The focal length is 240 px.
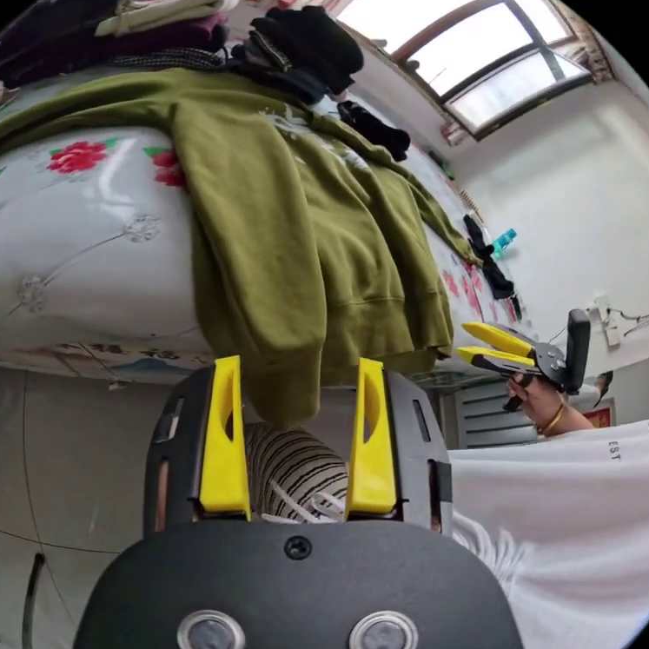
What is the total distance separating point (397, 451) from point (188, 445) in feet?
0.227

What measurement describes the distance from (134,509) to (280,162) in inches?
38.97

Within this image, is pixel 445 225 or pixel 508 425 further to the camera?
pixel 508 425

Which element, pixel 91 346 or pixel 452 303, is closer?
pixel 91 346

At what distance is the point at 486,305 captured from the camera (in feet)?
2.441

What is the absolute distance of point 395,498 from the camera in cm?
5.7

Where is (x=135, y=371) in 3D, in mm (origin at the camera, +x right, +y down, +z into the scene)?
(-350, 77, 363)

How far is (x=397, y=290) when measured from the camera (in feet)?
1.071

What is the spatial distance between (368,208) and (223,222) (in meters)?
0.284

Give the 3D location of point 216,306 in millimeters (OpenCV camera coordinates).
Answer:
(-91, -17, 196)

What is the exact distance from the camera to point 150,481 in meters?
0.052

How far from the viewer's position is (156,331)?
0.193m

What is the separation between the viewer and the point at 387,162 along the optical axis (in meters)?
0.536

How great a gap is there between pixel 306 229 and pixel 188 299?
0.132 m

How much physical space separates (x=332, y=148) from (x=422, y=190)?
33.3 cm

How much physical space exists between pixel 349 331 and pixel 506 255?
1.796m

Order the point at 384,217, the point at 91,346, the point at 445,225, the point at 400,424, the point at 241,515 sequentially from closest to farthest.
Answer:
the point at 241,515
the point at 400,424
the point at 91,346
the point at 384,217
the point at 445,225

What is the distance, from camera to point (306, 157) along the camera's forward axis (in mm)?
343

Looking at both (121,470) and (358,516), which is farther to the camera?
(121,470)

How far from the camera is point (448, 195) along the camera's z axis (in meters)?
1.210

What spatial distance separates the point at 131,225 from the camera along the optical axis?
0.526 feet

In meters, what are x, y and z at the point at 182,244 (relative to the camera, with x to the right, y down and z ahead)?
(-0.120, -0.073, 0.184)

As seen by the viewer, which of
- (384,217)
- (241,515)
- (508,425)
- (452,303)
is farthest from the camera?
(508,425)
